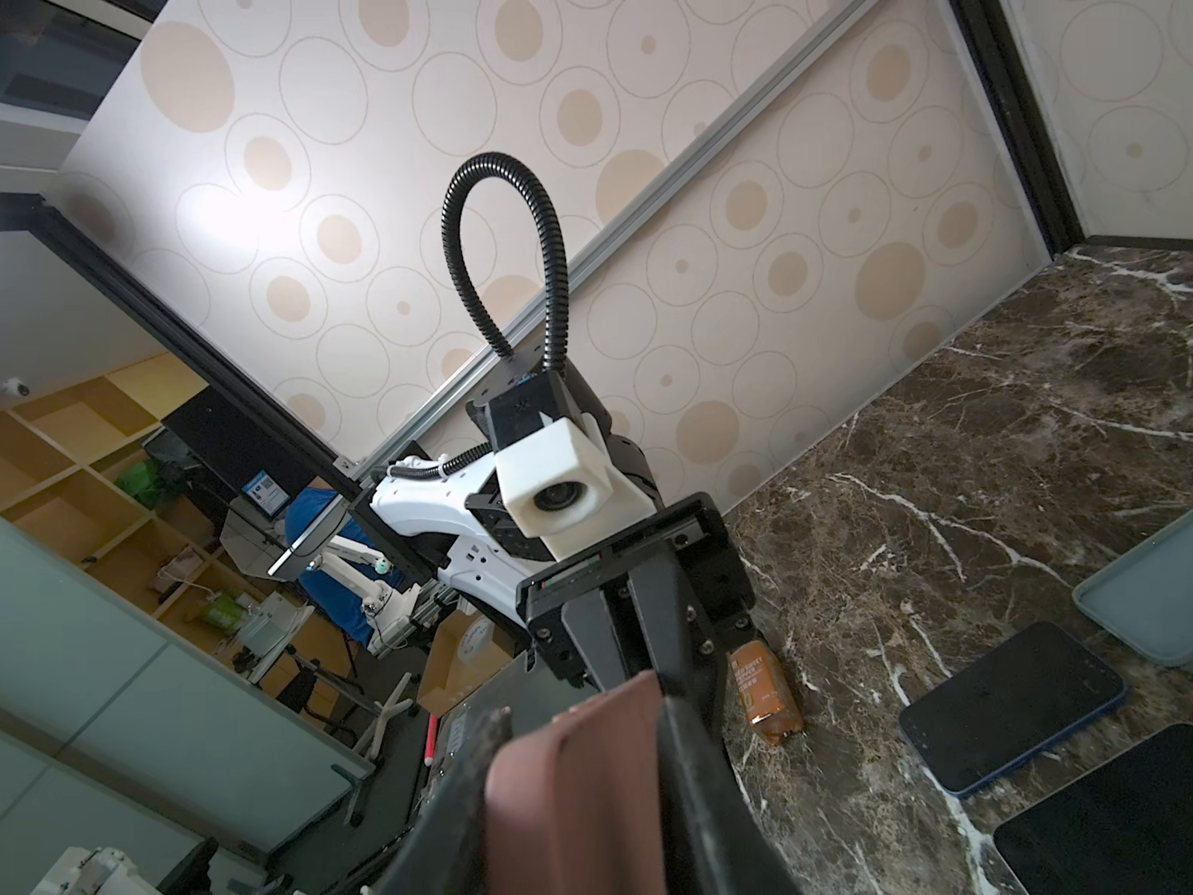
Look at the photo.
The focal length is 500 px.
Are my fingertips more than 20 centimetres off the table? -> yes
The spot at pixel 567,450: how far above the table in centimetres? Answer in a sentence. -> Relative to the table, the height of the spot at pixel 567,450 is 43.2 centimetres.
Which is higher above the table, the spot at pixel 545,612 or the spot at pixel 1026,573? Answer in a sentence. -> The one that's higher is the spot at pixel 545,612.
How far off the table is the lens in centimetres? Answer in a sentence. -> The lens's height over the table is 48.7 centimetres.
